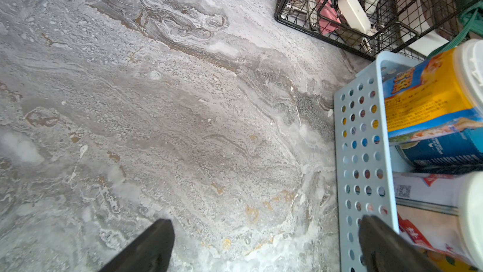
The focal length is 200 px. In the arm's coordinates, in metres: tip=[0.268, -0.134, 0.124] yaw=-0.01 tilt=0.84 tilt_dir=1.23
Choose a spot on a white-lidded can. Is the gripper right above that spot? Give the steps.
White-lidded can: at (461, 214)
Going straight down, the gripper lands at: (228, 201)
Gap right in the picture ≈ 0.138 m
Gap up in the picture ≈ -0.003 m
Picture right, in the arm's axes = (cos(yaw), sin(yaw)) = (cos(-0.01), sin(-0.01)) = (1.000, -0.010)
Picture up, in the arm's axes = (-sin(yaw), cos(yaw)) = (0.010, 1.000)
Move = gap right · picture right + gap up · picture up = 0.138 · (1.000, -0.010) + (-0.003) · (0.010, 1.000) = (0.138, -0.004) m
New position = tip + move = (0.268, -0.134) + (0.138, -0.004) = (0.406, -0.138) m
Distance to move = √(0.138² + (-0.004)²) = 0.138 m
Lined up (within 0.02 m)? 0.138 ≥ 0.02, so no
